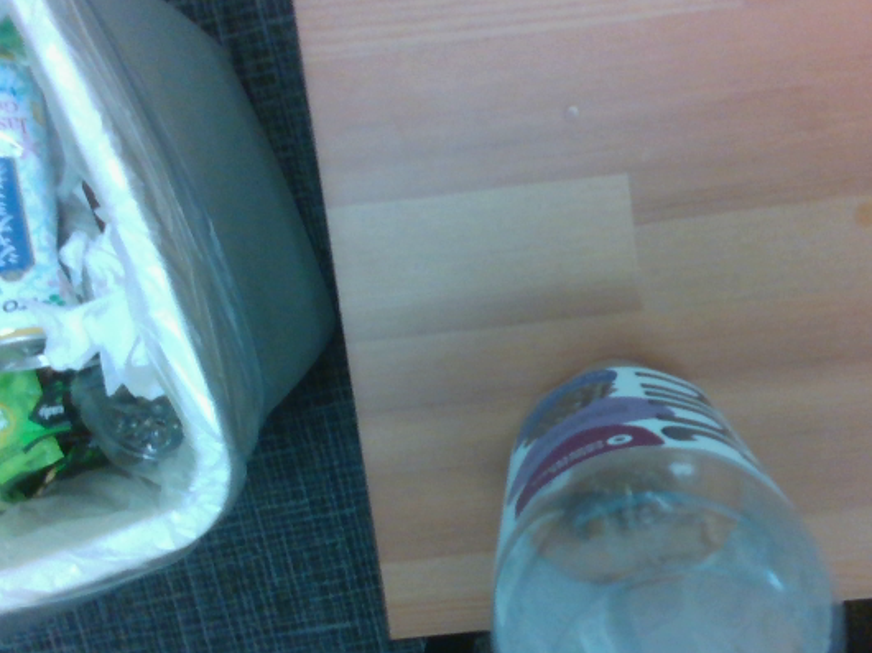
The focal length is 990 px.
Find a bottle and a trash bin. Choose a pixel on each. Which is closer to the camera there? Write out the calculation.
Bottle: at (670, 619), depth ≈ 16.1 cm
Trash bin: at (147, 104), depth ≈ 43.9 cm
Compare the depths: 16.1 < 43.9
Closer to the camera: bottle
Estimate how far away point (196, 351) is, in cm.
38.7
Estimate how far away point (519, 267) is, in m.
0.306
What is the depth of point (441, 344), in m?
0.310
